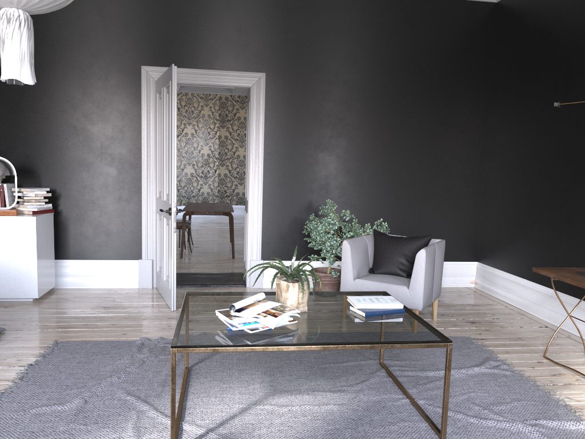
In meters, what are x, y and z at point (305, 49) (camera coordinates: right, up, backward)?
(0.15, 2.10, -5.91)

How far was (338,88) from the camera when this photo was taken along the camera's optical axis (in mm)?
6013

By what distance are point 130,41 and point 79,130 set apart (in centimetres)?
115

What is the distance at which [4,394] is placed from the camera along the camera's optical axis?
3.11 meters

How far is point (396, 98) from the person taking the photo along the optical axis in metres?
6.12

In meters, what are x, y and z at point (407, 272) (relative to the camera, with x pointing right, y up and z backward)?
(1.06, -0.39, -4.68)

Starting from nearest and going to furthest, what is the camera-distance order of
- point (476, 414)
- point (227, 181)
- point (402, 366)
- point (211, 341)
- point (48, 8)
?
1. point (211, 341)
2. point (48, 8)
3. point (476, 414)
4. point (402, 366)
5. point (227, 181)

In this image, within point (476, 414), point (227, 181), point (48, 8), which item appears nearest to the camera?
point (48, 8)

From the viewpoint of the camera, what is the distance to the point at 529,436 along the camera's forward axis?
2801 mm

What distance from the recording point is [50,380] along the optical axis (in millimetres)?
3336

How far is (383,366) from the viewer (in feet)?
12.2

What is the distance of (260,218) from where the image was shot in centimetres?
604

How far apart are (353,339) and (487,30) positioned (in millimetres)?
5079

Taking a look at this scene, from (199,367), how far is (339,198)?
124 inches

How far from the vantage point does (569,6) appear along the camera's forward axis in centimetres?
487

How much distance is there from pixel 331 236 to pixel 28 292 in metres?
3.17

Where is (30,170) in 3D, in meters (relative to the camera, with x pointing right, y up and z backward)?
(-2.92, 0.66, -5.64)

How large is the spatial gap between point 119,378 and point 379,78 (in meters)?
4.47

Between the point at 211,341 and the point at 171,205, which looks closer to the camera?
the point at 211,341

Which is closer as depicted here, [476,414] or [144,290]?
[476,414]

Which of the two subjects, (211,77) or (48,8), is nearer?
(48,8)

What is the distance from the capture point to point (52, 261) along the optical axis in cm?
561

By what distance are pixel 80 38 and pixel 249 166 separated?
2.30m
